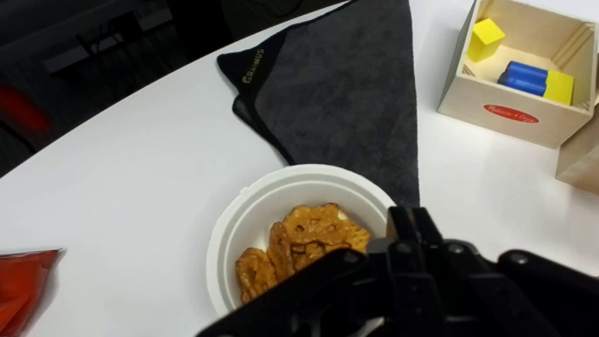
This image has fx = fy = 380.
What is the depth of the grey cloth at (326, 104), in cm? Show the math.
Actual span ≈ 19.0 cm
Endpoints: (234, 108), (415, 102)
Apparent span = √((415 - 234)² + (108 - 102)²) = 181 px
Depth = focal length · actual span / apparent span = 380 · 19.0 / 181 = 39.9 cm
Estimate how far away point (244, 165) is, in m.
0.376
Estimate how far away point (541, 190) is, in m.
0.386
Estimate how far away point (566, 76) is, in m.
0.410
